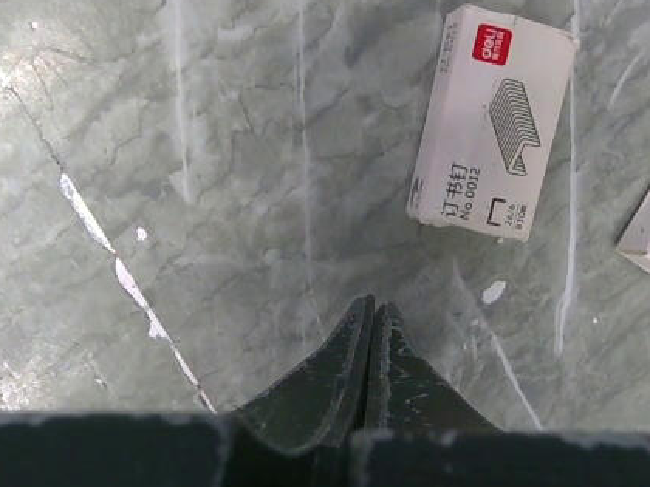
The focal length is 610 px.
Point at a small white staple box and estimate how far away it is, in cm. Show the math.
Location: (505, 67)
Edges: (463, 227), (515, 17)
Apparent span = √((515 − 463)² + (227 − 17)²) = 216 px
Physical span ≈ 5.2 cm
Distance = focal length × physical span / apparent span = 610 × 5.2 / 216 = 14.7 cm
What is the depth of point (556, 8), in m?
0.164
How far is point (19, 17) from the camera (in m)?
0.128
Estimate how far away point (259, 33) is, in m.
0.143
